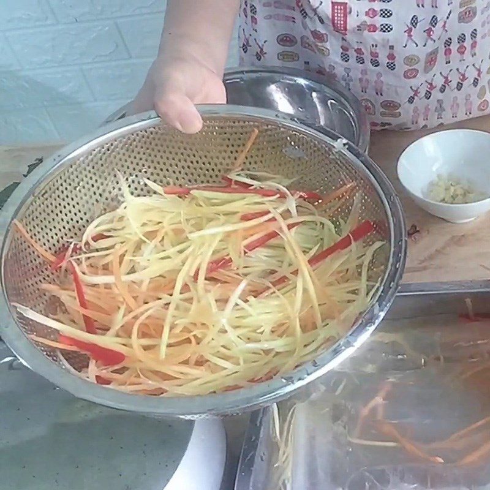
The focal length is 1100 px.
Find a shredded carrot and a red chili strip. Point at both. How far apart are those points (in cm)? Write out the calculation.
Shredded carrot: at (33, 242), depth ≈ 80.7 cm
Red chili strip: at (334, 248), depth ≈ 81.2 cm
Difference in the image plane ≈ 22.1 cm
Depth difference = 81.2 − 80.7 = 0.5 cm
Total distance = √(difference in the image plane² + depth difference²) = √(22.1² + 0.5²) = 22.1 cm
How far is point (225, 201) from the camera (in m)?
0.862
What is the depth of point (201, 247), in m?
0.836
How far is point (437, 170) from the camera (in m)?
0.961
